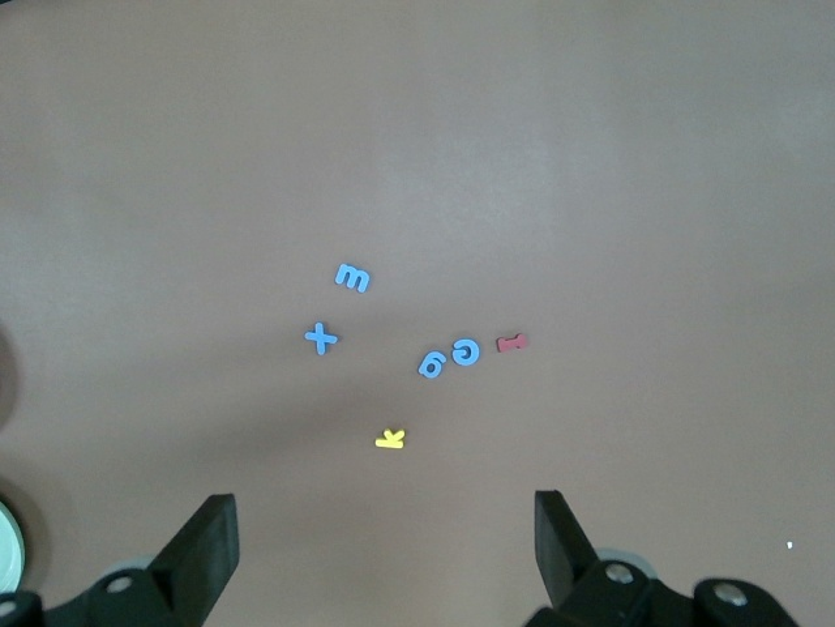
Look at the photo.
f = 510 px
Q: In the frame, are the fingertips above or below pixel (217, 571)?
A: In the frame, the fingertips are above pixel (217, 571).
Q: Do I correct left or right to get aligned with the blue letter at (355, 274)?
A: Pretty sure it's left.
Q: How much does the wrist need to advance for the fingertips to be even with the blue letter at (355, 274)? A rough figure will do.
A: Approximately 17 in.
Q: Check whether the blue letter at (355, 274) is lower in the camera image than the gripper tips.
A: No.
